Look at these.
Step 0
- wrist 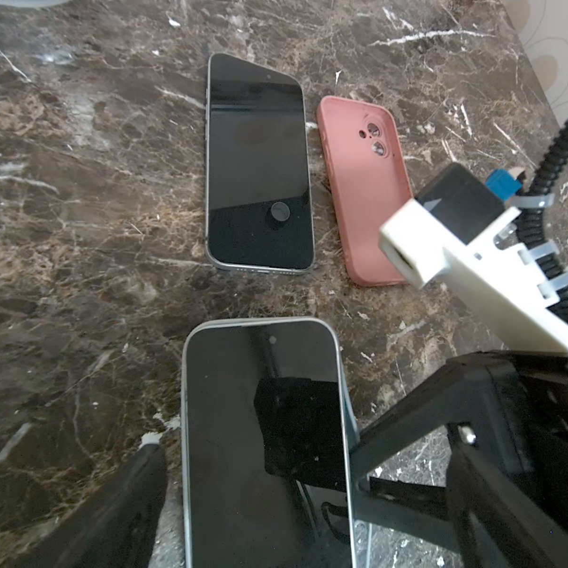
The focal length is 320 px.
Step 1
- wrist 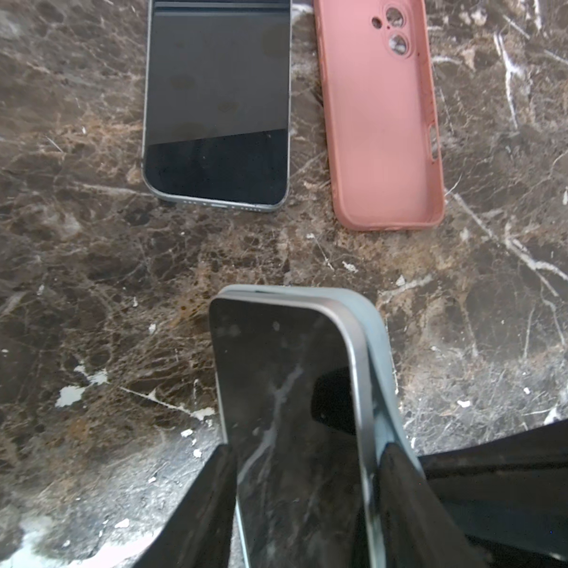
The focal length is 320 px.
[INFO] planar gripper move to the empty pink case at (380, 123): Right by 5.1 cm / up by 8.3 cm.
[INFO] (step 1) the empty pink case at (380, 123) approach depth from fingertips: 15.8 cm.
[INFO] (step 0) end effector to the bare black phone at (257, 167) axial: 16.3 cm.
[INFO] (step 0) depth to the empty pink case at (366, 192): 25.8 cm.
